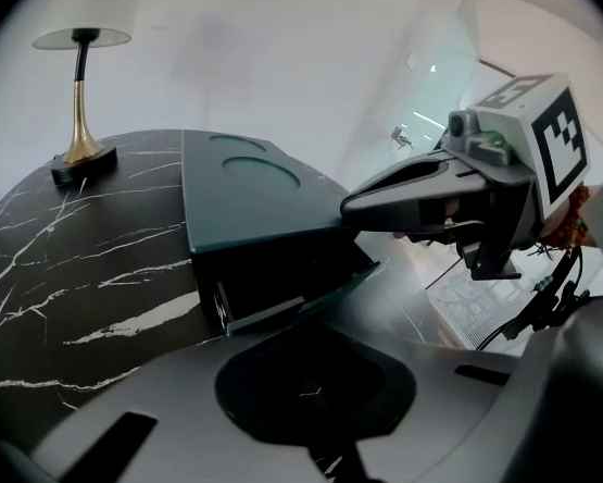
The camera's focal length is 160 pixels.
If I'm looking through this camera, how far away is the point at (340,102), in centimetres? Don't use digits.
Fifty-eight centimetres.

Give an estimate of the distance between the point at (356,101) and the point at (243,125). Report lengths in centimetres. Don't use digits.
Fifty-five centimetres.

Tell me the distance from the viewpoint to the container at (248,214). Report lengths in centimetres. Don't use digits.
Ten centimetres.

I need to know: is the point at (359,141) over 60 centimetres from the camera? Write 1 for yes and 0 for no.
1

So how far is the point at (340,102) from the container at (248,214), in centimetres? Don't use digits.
Eighty centimetres.

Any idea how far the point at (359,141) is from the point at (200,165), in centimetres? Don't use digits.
Ninety-five centimetres.

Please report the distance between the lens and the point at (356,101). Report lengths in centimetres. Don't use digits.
Sixty-one centimetres.

